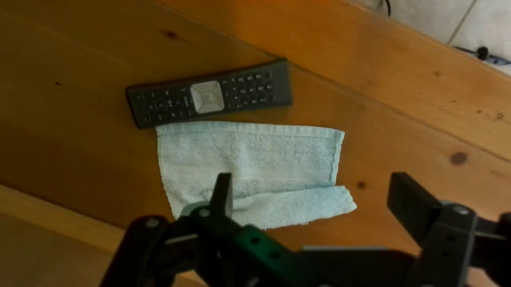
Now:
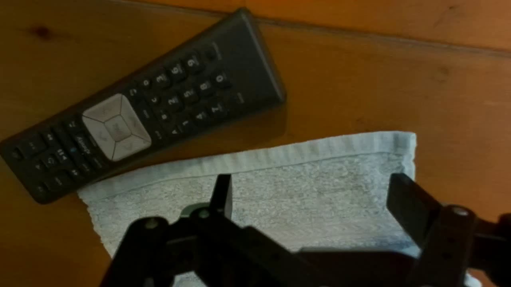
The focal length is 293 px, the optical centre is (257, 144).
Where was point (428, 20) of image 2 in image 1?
[360, 84]
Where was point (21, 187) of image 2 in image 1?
[115, 117]
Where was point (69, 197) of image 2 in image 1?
[151, 128]
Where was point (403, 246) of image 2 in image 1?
[327, 186]
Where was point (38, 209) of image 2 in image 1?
[121, 132]
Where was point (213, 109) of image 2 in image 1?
[261, 100]
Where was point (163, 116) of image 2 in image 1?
[235, 97]
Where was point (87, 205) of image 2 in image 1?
[157, 136]
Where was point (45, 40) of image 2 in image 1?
[171, 39]
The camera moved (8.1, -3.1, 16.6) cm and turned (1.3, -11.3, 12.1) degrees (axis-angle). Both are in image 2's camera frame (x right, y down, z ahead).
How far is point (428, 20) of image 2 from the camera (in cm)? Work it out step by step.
Same point in image 1: (360, 84)
Lens distortion: small
Without the rotation = (360, 84) rotated by (-1.3, 11.3, -12.1) degrees = (413, 57)
Parallax in y = 57 - 20 = 37 px
Pixels from centre = 57 - 144 = -87 px
Depth = (focal length * move down - pixels from centre * move ahead) / parallax = (293 * (-3.1) - (-87) * 16.6) / 37 = (-908.3 - (-1444.2)) / 37 = 535.9 / 37 = 14.5 cm
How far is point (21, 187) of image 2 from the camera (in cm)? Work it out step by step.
Same point in image 1: (115, 117)
Lens distortion: small
Without the rotation = (115, 117) rotated by (-1.3, 11.3, -12.1) degrees = (179, 148)
Parallax in x = 179 - 21 = 158 px
Pixels from centre = 179 - 257 = -78 px
Depth = (focal length * move right - pixels from centre * move ahead) / parallax = (293 * 8.1 - (-78) * 16.6) / 158 = (2373.3 - (-1294.8)) / 158 = 3668.1 / 158 = 23.2 cm
